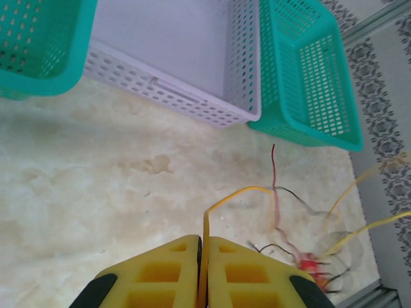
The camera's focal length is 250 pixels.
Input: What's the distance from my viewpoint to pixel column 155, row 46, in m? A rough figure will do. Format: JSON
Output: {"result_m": 0.39}
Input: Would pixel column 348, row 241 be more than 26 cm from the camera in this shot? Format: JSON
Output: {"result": true}
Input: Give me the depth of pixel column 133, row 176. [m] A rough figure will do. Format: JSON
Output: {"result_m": 0.32}
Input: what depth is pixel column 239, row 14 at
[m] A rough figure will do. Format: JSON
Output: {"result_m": 0.48}
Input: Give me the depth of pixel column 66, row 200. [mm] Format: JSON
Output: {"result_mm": 271}
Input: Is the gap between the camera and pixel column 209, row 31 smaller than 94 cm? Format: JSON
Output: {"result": true}
